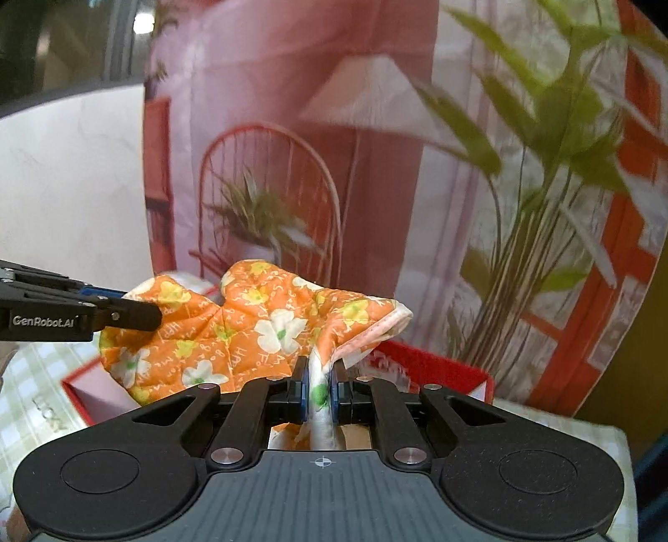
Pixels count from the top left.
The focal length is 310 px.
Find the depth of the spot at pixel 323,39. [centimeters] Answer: 39.7
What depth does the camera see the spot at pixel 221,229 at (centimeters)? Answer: 71.4
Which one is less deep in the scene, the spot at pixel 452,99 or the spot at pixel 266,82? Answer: spot at pixel 452,99
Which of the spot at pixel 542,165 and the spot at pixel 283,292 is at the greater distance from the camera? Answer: spot at pixel 542,165
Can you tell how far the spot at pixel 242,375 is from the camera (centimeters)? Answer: 17.2
